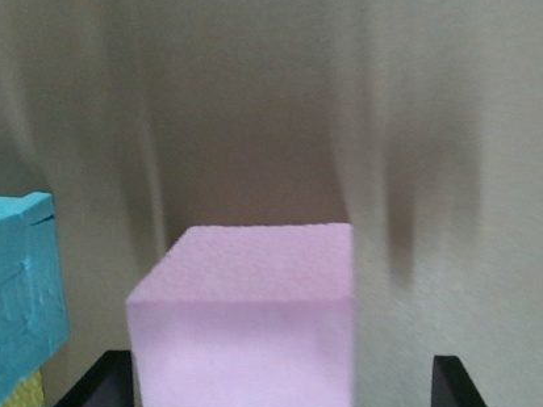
nearer item, point (176, 394) vs point (145, 13) - point (176, 394)
nearer item, point (201, 294) vs point (75, 251) - point (201, 294)
nearer item, point (183, 356) vs point (487, 84) - point (183, 356)
point (306, 386) z distance from camera - 12.5 centimeters
distance point (145, 13) to point (306, 386) - 13.0 centimeters
distance from point (176, 394) to point (487, 84) - 13.3 centimeters
